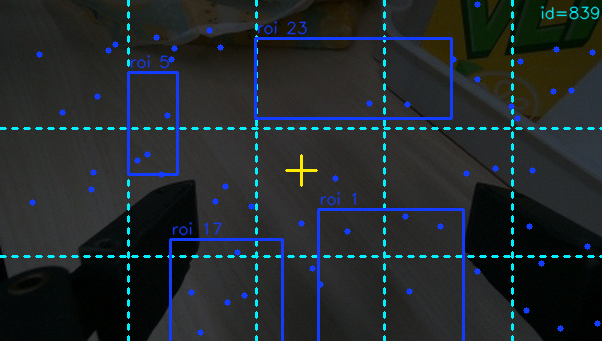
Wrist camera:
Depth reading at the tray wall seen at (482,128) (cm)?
14.2
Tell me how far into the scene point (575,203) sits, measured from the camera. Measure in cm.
12.5
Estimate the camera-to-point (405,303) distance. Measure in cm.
12.6
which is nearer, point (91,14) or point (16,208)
point (16,208)
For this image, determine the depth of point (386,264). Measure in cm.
13.4
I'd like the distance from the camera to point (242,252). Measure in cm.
13.9
